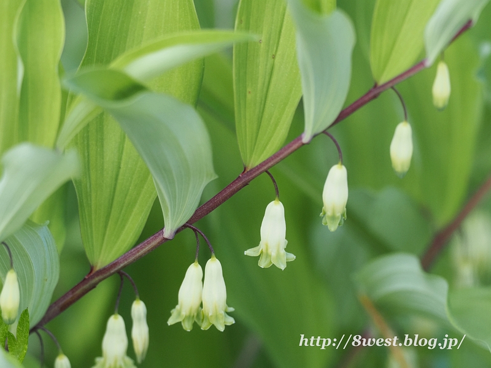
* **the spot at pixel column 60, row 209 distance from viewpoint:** 22.4 centimetres
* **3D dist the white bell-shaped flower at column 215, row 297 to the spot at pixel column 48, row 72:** 7.6 centimetres
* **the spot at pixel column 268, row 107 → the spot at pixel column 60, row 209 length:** 7.4 centimetres
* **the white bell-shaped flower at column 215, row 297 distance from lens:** 19.9 centimetres
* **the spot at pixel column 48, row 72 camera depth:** 18.6 centimetres
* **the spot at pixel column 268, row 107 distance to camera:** 20.7 centimetres
